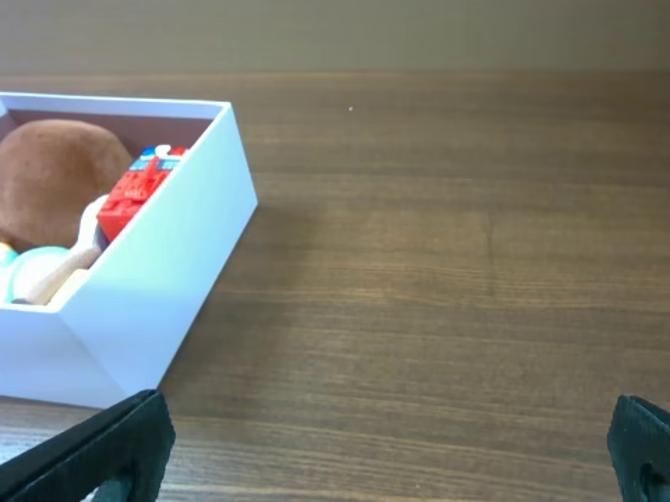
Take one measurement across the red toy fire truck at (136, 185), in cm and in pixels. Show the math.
Physical span: about 7.2 cm
Opposite edges: (102, 227), (170, 145)
Apparent span = sqrt((170 - 102)^2 + (227 - 145)^2) = 107 px
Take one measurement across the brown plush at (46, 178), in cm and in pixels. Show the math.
Physical span: about 9.7 cm
Opposite edges: (2, 241), (86, 123)
Apparent span = sqrt((86 - 2)^2 + (241 - 123)^2) = 145 px
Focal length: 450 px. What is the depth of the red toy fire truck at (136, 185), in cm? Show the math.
Depth = focal length * physical span / apparent span = 450 * 7.2 / 107 = 30.3 cm
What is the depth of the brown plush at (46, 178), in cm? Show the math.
Depth = focal length * physical span / apparent span = 450 * 9.7 / 145 = 30.1 cm
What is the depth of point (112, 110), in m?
0.34
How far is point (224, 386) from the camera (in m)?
0.26
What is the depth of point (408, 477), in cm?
22.4
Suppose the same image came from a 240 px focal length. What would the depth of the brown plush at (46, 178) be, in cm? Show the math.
Depth = focal length * physical span / apparent span = 240 * 9.7 / 145 = 16.1 cm
